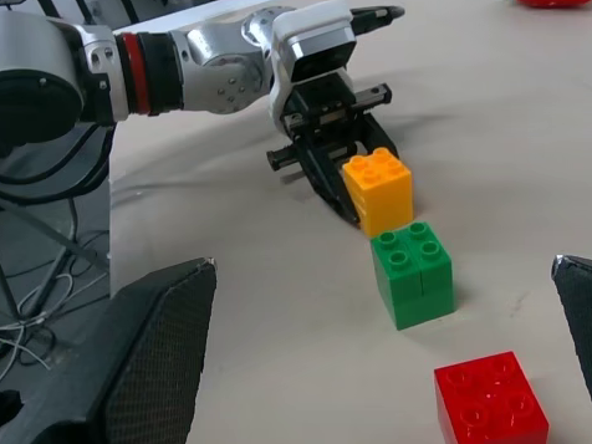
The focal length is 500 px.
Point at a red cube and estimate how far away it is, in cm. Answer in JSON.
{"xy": [495, 425], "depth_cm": 16.1}
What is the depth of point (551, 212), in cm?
28.3
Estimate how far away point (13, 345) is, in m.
1.45
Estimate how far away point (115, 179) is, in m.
0.41
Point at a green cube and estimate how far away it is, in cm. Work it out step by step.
Position in the image: (412, 263)
Edge pixels: (400, 230), (429, 318)
Size in pixels = sqrt((429 - 400)^2 + (318 - 230)^2) = 93 px
Physical size: about 4.5 cm
Depth = focal length * physical size / size in pixels = 500 * 4.5 / 93 = 24.2 cm
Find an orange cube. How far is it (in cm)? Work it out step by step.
Position in the image: (376, 177)
Edge pixels: (354, 200), (411, 179)
Size in pixels = sqrt((411 - 354)^2 + (200 - 179)^2) = 61 px
Physical size: about 3.5 cm
Depth = focal length * physical size / size in pixels = 500 * 3.5 / 61 = 28.7 cm
